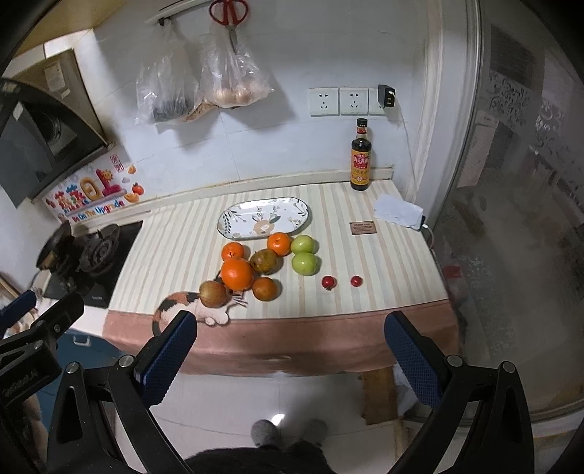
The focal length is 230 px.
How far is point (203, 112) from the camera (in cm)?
54.2
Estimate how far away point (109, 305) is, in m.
0.572
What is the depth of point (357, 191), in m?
0.746
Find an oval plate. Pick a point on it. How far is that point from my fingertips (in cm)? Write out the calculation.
Where the fingertips would meet: pixel (291, 310), depth ≈ 12.9 cm
Oval plate: pixel (252, 219), depth ≈ 71.1 cm
Ahead = object depth - fingertip depth = 71.1 - 12.9 = 58.2 cm
Right of the fingertips ≈ -12.0 cm
Down from the fingertips ≈ -12.7 cm
Distance = sqrt(ahead^2 + right^2 + down^2) = sqrt(58.2^2 + (-12.0)^2 + (-12.7)^2) = 60.8 cm
